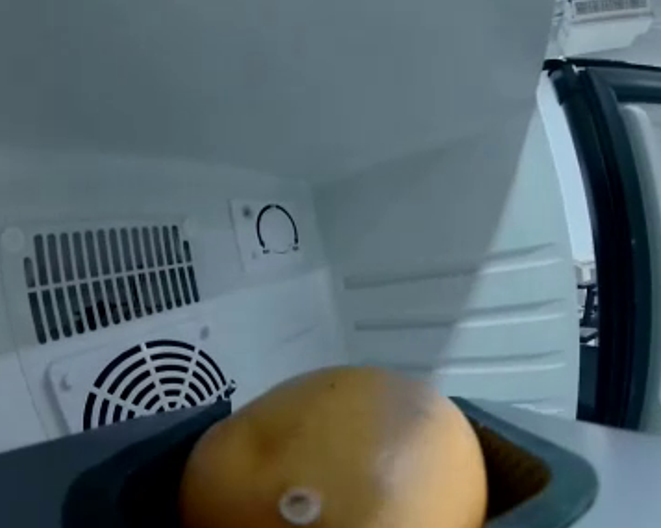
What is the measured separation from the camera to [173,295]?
142 mm

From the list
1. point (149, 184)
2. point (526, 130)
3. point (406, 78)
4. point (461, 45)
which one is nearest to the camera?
point (461, 45)

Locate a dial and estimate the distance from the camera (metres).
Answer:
(276, 232), 0.219 metres

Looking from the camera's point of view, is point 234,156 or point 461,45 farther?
point 234,156

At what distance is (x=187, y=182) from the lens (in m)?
0.159

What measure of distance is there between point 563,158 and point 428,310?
156 mm

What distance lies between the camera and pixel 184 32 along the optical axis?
0.062m

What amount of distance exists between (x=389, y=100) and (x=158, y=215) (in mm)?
139

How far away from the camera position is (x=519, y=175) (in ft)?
0.560

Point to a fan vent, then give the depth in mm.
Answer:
(136, 384), 111 mm

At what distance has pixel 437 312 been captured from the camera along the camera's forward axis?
21.5cm

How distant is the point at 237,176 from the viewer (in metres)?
0.191

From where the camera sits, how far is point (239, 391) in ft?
0.531

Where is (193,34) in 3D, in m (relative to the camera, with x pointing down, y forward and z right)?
(-0.067, 0.064, -0.040)

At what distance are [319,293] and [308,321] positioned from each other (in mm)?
29

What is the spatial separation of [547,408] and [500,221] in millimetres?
156

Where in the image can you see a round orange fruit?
(336,495)

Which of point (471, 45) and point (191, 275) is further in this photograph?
point (191, 275)

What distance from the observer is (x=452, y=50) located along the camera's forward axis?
0.314 feet

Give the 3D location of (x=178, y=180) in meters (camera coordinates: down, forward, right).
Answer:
(-0.050, 0.154, -0.092)
